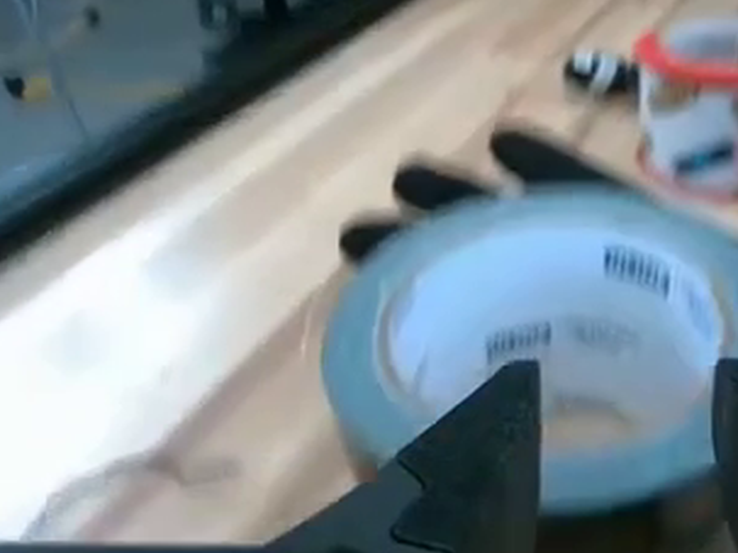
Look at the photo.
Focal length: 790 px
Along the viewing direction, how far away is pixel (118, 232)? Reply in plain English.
Somewhere near 15.2 inches.
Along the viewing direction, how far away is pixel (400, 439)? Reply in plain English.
Somewhere near 6.1 inches.
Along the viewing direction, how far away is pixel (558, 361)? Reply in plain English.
Somewhere near 9.2 inches.
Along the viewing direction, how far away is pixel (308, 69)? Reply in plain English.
Somewhere near 20.2 inches.
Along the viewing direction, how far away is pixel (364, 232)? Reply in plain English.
Somewhere near 10.4 inches.
